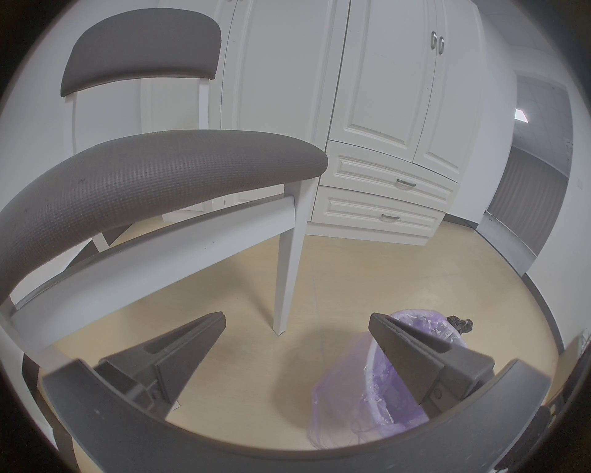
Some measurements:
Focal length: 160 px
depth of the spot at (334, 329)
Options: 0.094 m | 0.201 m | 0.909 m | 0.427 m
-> 0.427 m
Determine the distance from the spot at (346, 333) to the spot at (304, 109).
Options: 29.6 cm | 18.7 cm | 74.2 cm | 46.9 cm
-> 74.2 cm
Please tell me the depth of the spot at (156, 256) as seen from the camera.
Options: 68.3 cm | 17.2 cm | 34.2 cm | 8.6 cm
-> 8.6 cm
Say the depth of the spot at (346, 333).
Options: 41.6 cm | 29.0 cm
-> 41.6 cm
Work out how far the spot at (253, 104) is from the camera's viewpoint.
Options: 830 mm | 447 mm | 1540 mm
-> 447 mm
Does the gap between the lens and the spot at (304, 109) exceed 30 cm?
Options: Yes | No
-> Yes
